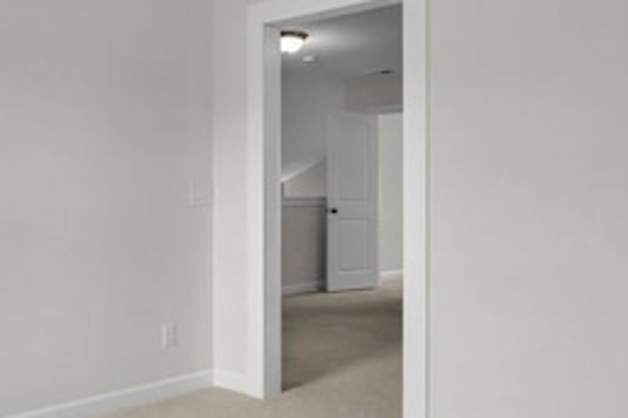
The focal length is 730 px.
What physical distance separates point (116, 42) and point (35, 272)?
1.21 m

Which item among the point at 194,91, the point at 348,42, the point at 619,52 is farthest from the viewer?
the point at 348,42

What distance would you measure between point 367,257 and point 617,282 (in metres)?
5.91

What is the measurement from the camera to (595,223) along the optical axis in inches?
114

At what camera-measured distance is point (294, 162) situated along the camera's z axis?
27.4ft

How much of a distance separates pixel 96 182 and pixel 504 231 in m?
1.86

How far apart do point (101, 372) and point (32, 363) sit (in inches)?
15.7

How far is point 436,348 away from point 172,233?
4.81 ft

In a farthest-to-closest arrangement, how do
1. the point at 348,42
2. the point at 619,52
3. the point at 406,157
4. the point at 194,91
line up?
the point at 348,42 → the point at 194,91 → the point at 406,157 → the point at 619,52

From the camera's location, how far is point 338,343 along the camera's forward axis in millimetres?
5364

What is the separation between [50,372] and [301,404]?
4.19 ft

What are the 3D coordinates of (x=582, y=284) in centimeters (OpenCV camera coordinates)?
(98, 28, 292)

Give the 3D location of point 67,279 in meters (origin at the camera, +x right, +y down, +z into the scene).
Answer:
(-1.17, 0.33, 3.32)

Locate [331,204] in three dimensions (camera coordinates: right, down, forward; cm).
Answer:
(15, -6, 829)

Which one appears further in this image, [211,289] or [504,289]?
[211,289]

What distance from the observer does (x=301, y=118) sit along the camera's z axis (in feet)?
26.9

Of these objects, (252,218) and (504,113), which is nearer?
(504,113)

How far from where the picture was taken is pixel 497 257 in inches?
122

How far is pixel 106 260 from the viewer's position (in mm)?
3503

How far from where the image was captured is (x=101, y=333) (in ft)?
11.4

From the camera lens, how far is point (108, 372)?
3530mm

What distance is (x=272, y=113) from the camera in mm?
3889
